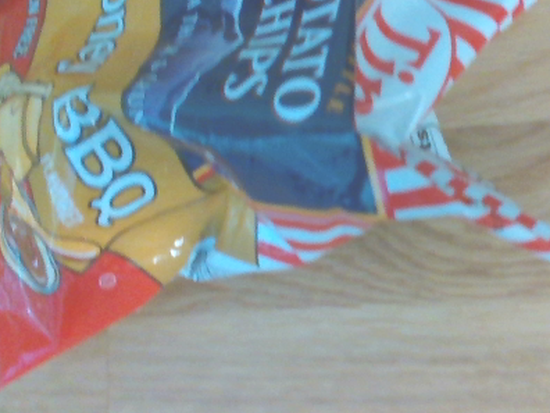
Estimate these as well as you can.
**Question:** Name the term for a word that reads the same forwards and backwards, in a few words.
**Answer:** A palindrome

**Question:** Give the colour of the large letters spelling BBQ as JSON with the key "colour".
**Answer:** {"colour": "white"}

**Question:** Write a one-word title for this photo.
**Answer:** Snacks

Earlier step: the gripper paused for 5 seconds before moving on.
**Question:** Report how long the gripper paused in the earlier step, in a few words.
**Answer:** 5 seconds

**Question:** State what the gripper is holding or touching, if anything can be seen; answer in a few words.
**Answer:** No gripper is visible

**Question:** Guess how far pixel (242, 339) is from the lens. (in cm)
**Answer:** Close to 26 cm.

